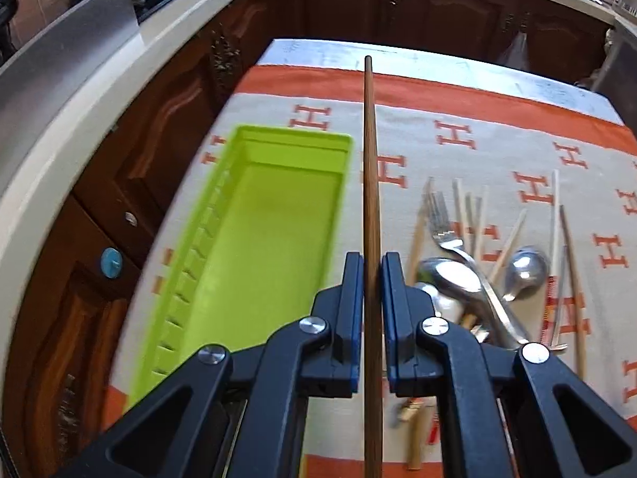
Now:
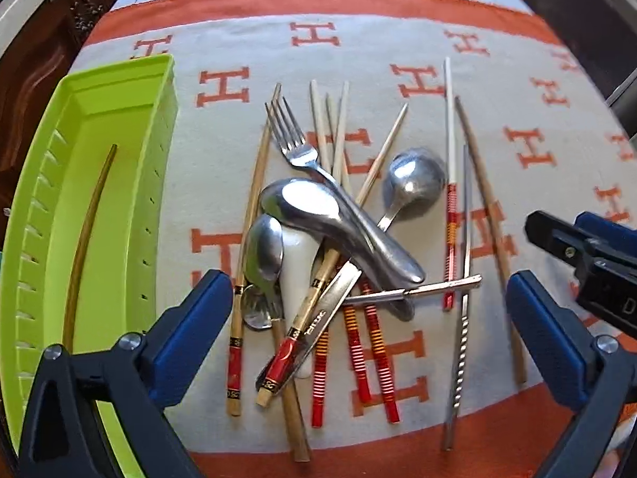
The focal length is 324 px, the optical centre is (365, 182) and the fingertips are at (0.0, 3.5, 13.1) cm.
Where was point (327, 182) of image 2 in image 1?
[468, 264]
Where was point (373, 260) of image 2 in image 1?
[497, 325]
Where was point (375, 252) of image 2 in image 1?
[500, 320]
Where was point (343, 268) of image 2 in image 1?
[477, 328]
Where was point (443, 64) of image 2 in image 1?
[552, 175]
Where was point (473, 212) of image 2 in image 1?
[564, 299]
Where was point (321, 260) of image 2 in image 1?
[462, 320]
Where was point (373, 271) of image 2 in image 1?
[495, 333]
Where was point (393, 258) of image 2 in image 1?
[511, 326]
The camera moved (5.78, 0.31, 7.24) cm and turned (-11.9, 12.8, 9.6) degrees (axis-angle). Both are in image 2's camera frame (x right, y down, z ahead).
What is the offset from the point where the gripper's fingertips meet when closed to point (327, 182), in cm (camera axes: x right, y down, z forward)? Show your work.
In image 1: (468, 264)
Lens distortion: too large to triangulate
Depth ≈ 20.8 cm
Right of the camera = (x − centre x) × depth / focal length = (327 − 365) × 20.8 / 324 = -2.4 cm
Down from the camera = (y − centre y) × depth / focal length = (182 − 182) × 20.8 / 324 = 0.0 cm
Offset = (right, down, depth) − fingertips = (-2.4, 0.0, 20.8) − (0.0, 3.5, 13.1) = (-2.4, -3.5, 7.7) cm
Between the fingers? no
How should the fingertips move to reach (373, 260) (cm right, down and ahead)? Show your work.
In image 1: (497, 325)
Lens distortion: too large to triangulate
Depth ≈ 17.8 cm
Right of the camera = (x − centre x) × depth / focal length = (373 − 365) × 17.8 / 324 = 0.4 cm
Down from the camera = (y − centre y) × depth / focal length = (260 − 182) × 17.8 / 324 = 4.3 cm
Offset = (right, down, depth) − fingertips = (0.4, 4.3, 17.8) − (0.0, 3.5, 13.1) = (0.4, 0.8, 4.7) cm
Between the fingers? no
